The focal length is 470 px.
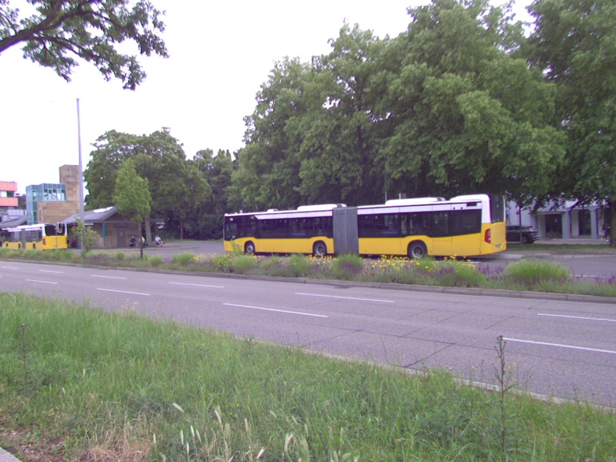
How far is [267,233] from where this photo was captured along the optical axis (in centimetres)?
3284

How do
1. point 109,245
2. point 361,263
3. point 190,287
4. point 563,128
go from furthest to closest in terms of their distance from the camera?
point 109,245 > point 563,128 > point 361,263 > point 190,287

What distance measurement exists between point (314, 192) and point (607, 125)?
17.1 meters

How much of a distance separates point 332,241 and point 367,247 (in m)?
2.31

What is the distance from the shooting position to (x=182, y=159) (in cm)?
4687

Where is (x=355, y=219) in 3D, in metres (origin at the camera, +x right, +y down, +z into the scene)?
(2.54, -0.62, 26.44)

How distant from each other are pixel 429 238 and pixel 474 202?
2638 mm

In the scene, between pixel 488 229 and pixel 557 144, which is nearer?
pixel 488 229

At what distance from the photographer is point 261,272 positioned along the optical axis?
18.8 meters

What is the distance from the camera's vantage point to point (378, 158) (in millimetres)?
29926

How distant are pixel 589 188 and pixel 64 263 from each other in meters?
30.7

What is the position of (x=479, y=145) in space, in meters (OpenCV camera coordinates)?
(8.47, -4.18, 25.02)

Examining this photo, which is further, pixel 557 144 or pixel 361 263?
pixel 557 144

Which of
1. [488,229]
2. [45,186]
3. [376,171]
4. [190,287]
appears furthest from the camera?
[45,186]

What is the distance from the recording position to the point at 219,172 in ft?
241

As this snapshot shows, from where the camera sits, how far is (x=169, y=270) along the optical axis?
22259mm

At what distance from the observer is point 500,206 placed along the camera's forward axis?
23.3 meters

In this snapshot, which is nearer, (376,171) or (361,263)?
(361,263)

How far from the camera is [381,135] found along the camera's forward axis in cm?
3072

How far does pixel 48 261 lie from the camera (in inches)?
1211

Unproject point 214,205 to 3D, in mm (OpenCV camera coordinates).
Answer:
(-14483, -3787, 71289)

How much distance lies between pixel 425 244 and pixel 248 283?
34.5ft

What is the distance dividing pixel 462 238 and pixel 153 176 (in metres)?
35.1
